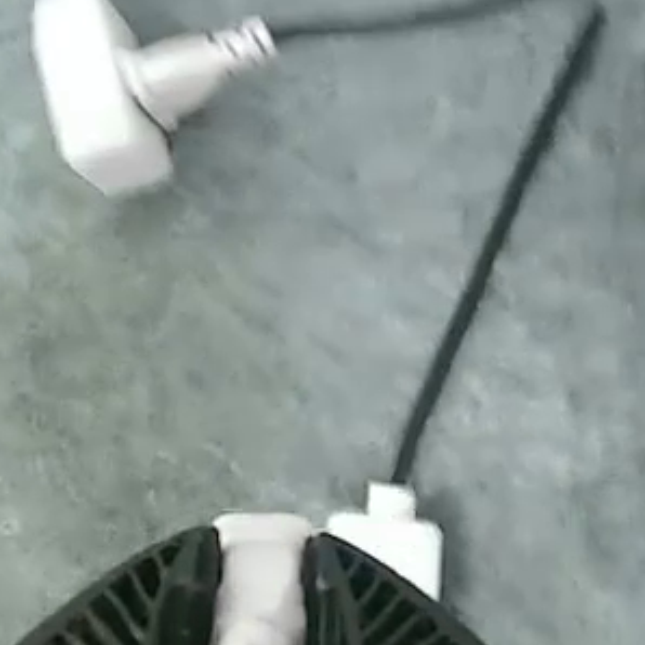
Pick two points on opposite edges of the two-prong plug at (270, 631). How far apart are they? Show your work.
Real size ≈ 1.1 cm
Endpoints: (214, 625), (305, 635)
Size in the image = √((305 - 214)² + (635 - 625)²) = 92 px
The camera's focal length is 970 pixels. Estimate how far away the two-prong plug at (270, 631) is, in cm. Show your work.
Depth = focal length · real size / size in the image = 970 · 1.1 / 92 = 11.6 cm
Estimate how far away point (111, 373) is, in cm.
27.3
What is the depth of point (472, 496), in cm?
24.8
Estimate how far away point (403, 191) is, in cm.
25.9
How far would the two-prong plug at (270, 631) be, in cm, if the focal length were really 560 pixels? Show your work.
Depth = focal length · real size / size in the image = 560 · 1.1 / 92 = 6.7 cm
